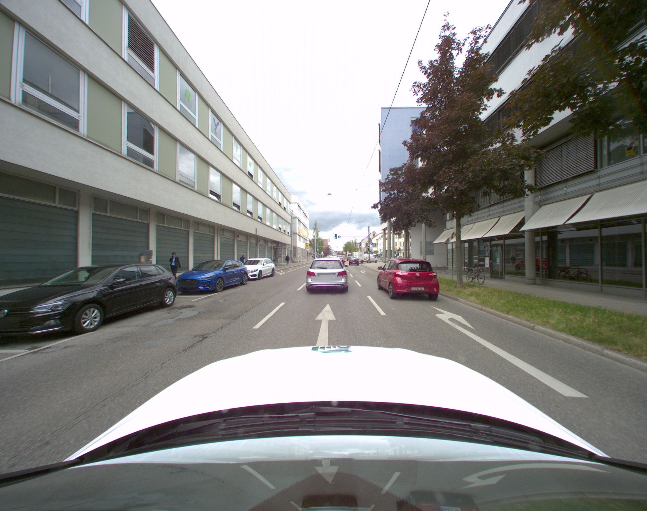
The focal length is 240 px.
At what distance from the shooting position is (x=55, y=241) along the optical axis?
8.35 metres

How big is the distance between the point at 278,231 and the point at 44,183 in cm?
2875

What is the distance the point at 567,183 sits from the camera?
11.1 m

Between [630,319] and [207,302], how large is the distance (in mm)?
10688

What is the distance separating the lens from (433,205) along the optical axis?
1314 cm

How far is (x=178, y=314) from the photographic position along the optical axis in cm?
669

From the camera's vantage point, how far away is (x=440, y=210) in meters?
10.6

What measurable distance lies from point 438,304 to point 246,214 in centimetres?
2070

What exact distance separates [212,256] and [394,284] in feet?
51.7

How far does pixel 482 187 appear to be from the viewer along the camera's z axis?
9782mm

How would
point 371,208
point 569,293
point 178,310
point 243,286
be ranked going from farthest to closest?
point 371,208 > point 243,286 > point 569,293 > point 178,310

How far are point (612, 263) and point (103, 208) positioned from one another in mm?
26038

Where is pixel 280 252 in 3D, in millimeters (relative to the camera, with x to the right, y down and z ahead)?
(-8194, -329, 42137)

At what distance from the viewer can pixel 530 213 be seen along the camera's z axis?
12336 millimetres

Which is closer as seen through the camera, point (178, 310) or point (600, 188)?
point (178, 310)

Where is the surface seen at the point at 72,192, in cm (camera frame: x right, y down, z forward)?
(-962, -229, 909)

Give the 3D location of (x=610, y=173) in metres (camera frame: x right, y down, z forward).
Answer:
(10.82, -3.07, 9.28)

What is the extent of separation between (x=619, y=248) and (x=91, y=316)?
2355 cm

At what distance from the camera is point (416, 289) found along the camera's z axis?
8.03m

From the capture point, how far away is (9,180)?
25.0ft

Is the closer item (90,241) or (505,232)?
(90,241)

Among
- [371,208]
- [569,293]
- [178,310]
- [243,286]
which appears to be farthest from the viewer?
[371,208]

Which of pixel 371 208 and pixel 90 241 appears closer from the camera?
pixel 90 241
